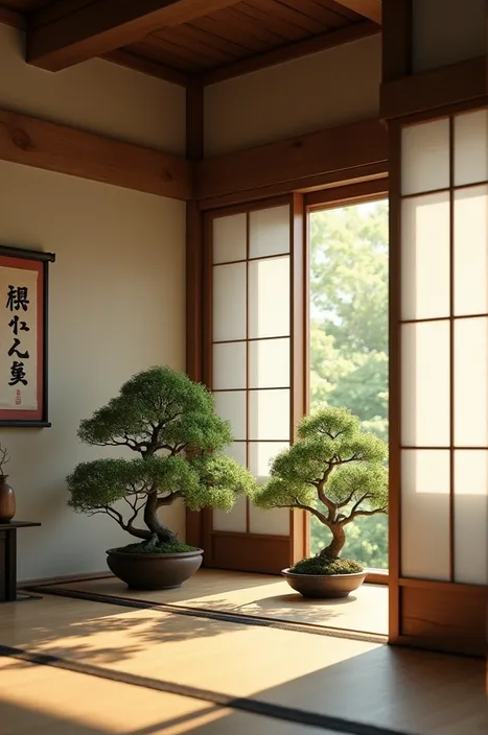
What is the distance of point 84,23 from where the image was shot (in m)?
5.45

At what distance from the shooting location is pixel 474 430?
12.8ft

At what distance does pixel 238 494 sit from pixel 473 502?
7.69 feet

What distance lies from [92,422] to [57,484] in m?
0.57

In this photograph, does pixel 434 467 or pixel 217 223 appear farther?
pixel 217 223

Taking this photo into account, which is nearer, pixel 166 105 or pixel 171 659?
pixel 171 659

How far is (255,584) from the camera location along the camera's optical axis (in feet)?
18.8

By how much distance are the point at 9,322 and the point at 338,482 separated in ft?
6.69

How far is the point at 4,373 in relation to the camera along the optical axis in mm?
5597

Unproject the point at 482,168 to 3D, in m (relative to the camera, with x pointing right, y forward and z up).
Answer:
(0.94, 3.96, 0.79)

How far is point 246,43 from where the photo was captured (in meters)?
6.28

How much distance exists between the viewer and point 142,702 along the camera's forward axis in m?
3.10

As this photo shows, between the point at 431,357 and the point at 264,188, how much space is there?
2.58 m

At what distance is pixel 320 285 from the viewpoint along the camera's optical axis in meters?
13.3

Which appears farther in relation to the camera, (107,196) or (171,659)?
(107,196)

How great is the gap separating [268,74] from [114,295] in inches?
68.0

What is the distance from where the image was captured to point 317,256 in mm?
13479

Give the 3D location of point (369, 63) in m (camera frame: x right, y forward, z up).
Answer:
(0.73, 5.82, 1.77)

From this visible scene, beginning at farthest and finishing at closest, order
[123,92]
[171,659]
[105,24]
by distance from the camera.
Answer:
1. [123,92]
2. [105,24]
3. [171,659]

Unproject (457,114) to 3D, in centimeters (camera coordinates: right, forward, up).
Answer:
(85, 401, 101)

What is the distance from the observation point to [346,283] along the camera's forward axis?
1316cm

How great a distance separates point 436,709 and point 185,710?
2.51 feet

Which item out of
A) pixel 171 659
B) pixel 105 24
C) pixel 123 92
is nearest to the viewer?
pixel 171 659
